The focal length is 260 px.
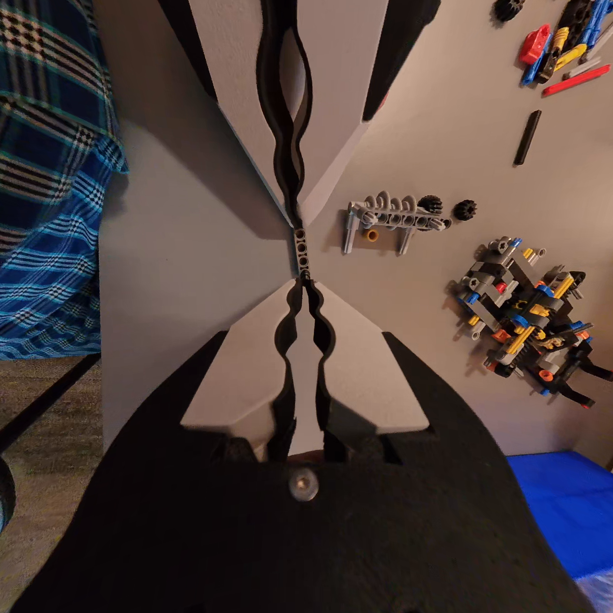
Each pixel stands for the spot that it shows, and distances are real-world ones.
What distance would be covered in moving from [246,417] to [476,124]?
0.213 m

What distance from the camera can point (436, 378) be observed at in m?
0.077

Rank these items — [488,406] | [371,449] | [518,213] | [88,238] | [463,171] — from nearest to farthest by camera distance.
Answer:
[371,449] → [88,238] → [463,171] → [518,213] → [488,406]

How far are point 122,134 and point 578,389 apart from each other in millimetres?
449

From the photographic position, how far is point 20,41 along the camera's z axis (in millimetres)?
66

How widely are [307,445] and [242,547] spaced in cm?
18.9

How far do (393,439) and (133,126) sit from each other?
0.170m

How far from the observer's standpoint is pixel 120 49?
0.115m

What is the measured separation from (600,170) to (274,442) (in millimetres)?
323

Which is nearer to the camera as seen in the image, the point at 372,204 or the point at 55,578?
the point at 55,578

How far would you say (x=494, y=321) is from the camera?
20.3cm

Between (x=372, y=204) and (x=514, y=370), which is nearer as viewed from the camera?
(x=372, y=204)

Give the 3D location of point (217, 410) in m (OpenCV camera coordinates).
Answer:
(-0.023, 0.027, 0.067)

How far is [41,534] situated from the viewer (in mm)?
1024

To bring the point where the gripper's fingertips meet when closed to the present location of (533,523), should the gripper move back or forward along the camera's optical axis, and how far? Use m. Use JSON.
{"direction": "back", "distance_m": 0.104}

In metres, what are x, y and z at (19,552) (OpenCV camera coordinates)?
(-1.142, 0.979, 1.024)

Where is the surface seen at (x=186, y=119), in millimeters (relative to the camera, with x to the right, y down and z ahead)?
(-60, -94, 128)

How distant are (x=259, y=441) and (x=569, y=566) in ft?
0.841

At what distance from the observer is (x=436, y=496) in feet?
0.157

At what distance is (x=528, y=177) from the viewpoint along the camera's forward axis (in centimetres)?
18.3

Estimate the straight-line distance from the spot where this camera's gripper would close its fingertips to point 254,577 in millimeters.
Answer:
127

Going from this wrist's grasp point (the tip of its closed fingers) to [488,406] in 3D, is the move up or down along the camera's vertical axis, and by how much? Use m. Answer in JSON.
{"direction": "down", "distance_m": 0.113}

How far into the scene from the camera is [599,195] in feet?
0.664

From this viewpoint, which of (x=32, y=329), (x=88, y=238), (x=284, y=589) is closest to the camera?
(x=284, y=589)

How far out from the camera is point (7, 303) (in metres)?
0.122

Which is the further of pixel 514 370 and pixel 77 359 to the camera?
pixel 77 359

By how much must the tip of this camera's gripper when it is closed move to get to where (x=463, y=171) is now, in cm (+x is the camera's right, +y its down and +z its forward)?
(10.3, -7.5, 1.8)
